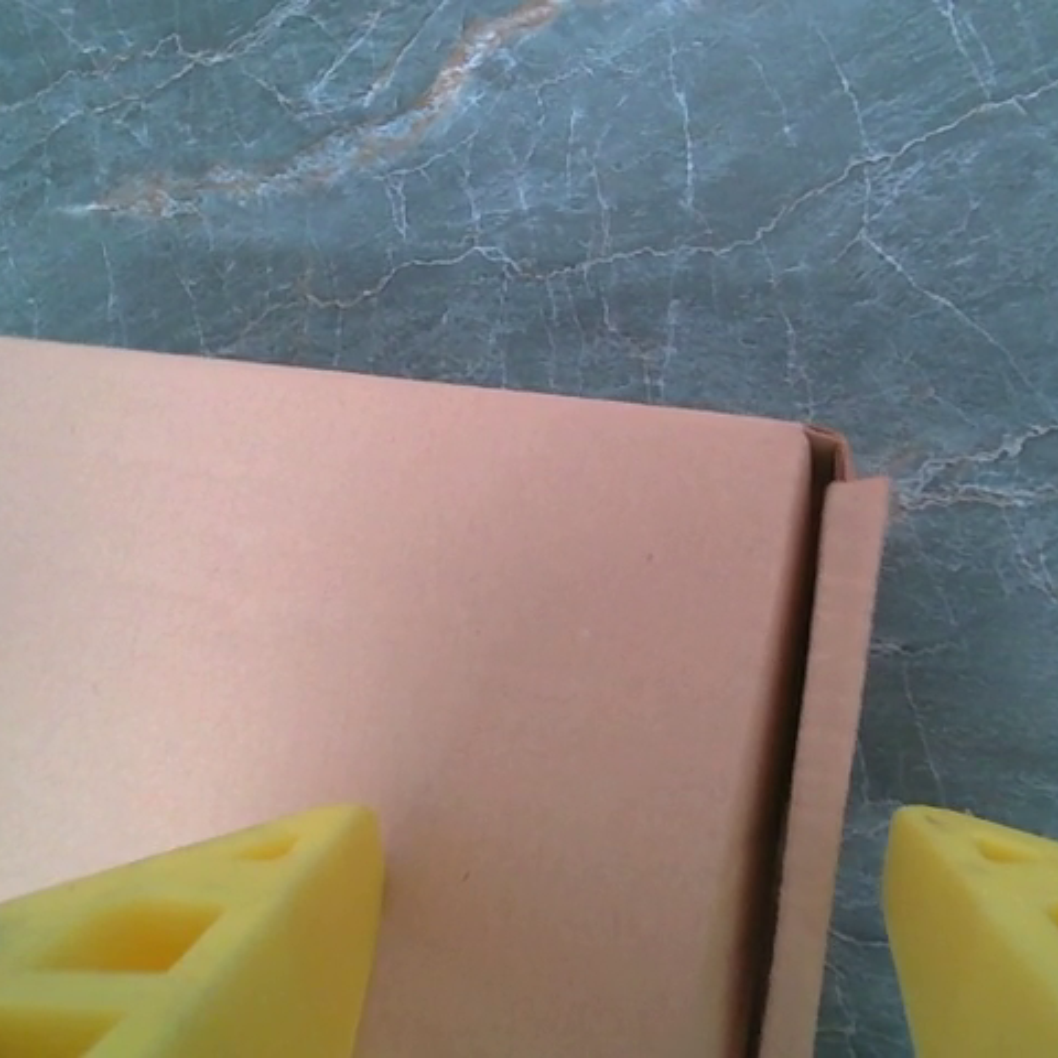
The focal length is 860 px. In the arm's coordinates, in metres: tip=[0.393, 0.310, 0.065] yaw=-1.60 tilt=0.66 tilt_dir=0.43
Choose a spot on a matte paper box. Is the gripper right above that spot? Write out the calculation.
Matte paper box: pixel (558, 629)
Spot straight below the gripper: (636, 845)
Offset right in the image ≈ -0.010 m
Offset up in the image ≈ 0.024 m
Image right, in the arm's axes = (cos(yaw), sin(yaw)) = (cos(-1.60), sin(-1.60)) = (-0.029, -1.000)
Image up, in the arm's axes = (-sin(yaw), cos(yaw)) = (1.000, -0.029)
Move = offset right × image right + offset up × image up = -0.010 × (-0.029, -1.000) + 0.024 × (1.000, -0.029) = (0.024, 0.009) m
New position = tip + move = (0.393, 0.310) + (0.024, 0.009) = (0.417, 0.319) m
Distance to move = √(0.024² + 0.009²) = 0.026 m
Lined up (within 0.02 m)? 0.026 ≥ 0.02, so no
